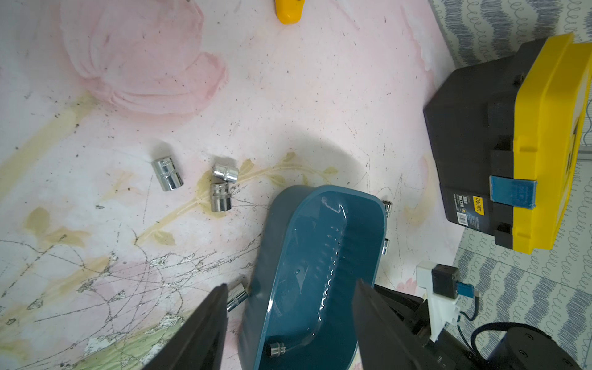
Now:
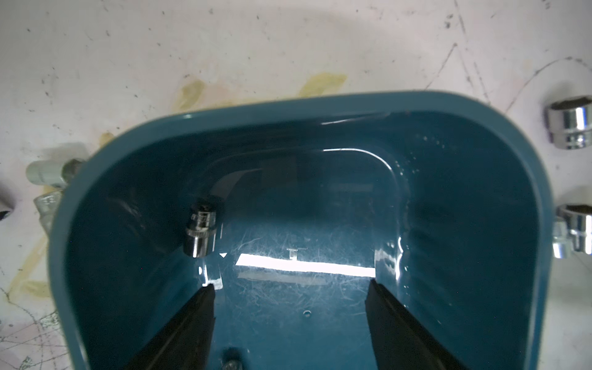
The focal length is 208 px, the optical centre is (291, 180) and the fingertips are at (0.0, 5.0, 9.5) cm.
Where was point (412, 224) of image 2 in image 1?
[344, 234]
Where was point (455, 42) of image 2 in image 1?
[366, 171]
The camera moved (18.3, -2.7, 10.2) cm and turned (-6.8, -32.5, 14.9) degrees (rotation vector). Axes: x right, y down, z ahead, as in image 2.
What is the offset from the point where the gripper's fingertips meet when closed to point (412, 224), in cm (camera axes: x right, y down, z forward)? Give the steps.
Same point in image 1: (344, 234)
Lens distortion: small
With the camera's turn undone = (344, 234) rotated by (6.8, 32.5, -14.9) degrees = (524, 184)
Disparity in x = 524 - 412 = 112 px
Pixels from centre = 524 - 291 = 233 px
Depth = (focal length · move right - pixels from centre · move ahead) / disparity = (208 · 18.3 - 233 · 10.2) / 112 = (3806.4 - 2376.6) / 112 = 1429.8 / 112 = 12.8 cm
Right of the camera = (x - centre x) · depth / focal length = (412 - 291) · 12.8 / 208 = 7.4 cm
Down from the camera = (y - centre y) · depth / focal length = (224 - 180) · 12.8 / 208 = 2.7 cm
Offset = (right, down, depth) - fingertips = (7.4, 2.7, 12.8) - (0.0, 5.0, 9.5) = (7.4, -2.3, 3.3) cm
Between the fingers? no
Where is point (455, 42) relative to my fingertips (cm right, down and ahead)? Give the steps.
Same point in image 1: (366, 171)
Lens distortion: small
With the camera's turn undone = (366, 171) rotated by (6.8, 32.5, -14.9) degrees = (550, 83)
Disparity in x = 550 - 455 = 95 px
Pixels from centre = 550 - 291 = 259 px
Depth = (focal length · move right - pixels from centre · move ahead) / disparity = (208 · 18.3 - 259 · 10.2) / 95 = (3806.4 - 2641.8) / 95 = 1164.6 / 95 = 12.3 cm
Right of the camera ≈ 9.7 cm
Down from the camera ≈ -7.7 cm
Offset = (right, down, depth) - fingertips = (9.7, -7.7, 12.3) - (0.0, 5.0, 9.5) = (9.7, -12.7, 2.8) cm
Between the fingers? no
